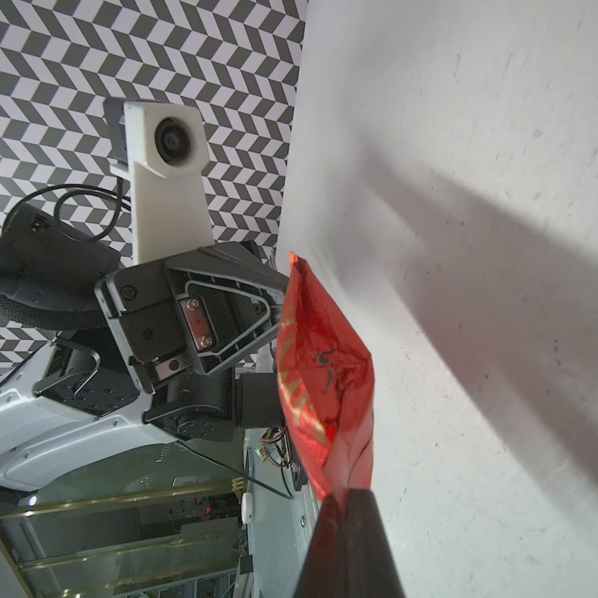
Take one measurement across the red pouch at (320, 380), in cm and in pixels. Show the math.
True size ≈ 3.2 cm
Edge pixels: (278, 385), (373, 374)
Size in pixels = sqrt((373 - 278)^2 + (385 - 374)^2) = 96 px
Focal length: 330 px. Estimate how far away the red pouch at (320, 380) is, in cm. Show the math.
Depth = focal length * true size / size in pixels = 330 * 3.2 / 96 = 11.0 cm
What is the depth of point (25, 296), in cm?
22.1
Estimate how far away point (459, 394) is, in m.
0.139
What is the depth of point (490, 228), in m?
0.126
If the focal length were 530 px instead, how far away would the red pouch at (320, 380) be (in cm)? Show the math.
Depth = focal length * true size / size in pixels = 530 * 3.2 / 96 = 17.7 cm
